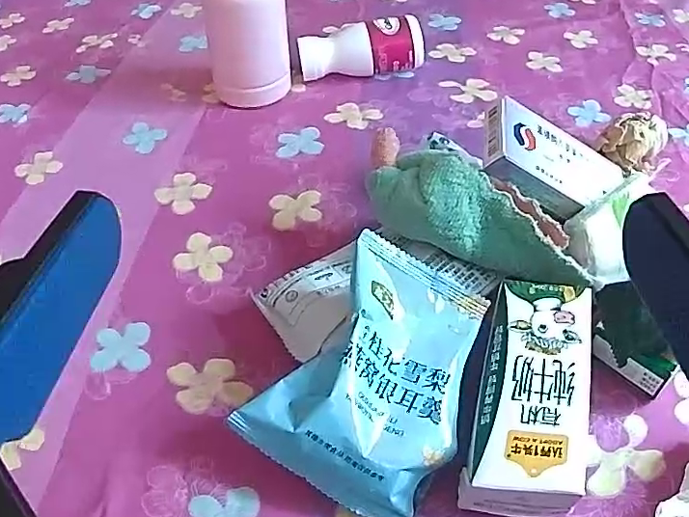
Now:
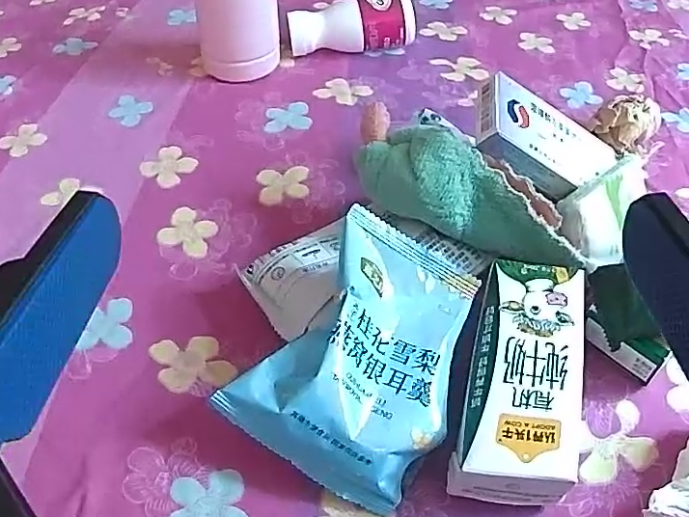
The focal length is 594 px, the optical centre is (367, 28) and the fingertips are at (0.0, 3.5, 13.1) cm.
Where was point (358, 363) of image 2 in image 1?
[370, 383]
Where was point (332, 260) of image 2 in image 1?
[344, 283]
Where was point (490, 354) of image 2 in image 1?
[499, 372]
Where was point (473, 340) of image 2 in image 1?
[482, 360]
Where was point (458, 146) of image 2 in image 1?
[466, 169]
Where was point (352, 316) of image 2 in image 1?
[364, 338]
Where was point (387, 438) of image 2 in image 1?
[399, 455]
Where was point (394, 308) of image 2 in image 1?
[404, 328]
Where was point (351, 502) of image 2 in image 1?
[365, 516]
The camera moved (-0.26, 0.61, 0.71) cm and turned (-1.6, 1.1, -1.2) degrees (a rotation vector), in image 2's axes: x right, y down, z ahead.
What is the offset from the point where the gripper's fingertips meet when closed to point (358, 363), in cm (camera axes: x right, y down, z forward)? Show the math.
Same point in image 1: (370, 383)
Lens distortion: too large to triangulate
Depth by eye ≈ 21.7 cm
Right of the camera ≈ -0.4 cm
Down from the camera ≈ 13.8 cm
From the fingertips = (right, down, depth) - fingertips = (-0.4, 13.8, 21.7) - (0.0, 3.5, 13.1) = (-0.4, 10.3, 8.6) cm
Between the fingers? no
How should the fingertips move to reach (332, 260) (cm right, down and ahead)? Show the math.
Same point in image 1: (344, 283)
Lens distortion: too large to triangulate
Depth by eye ≈ 29.3 cm
Right of the camera ≈ -1.8 cm
Down from the camera ≈ 12.1 cm
From the fingertips = (right, down, depth) - fingertips = (-1.8, 12.1, 29.3) - (0.0, 3.5, 13.1) = (-1.8, 8.6, 16.2) cm
Between the fingers? no
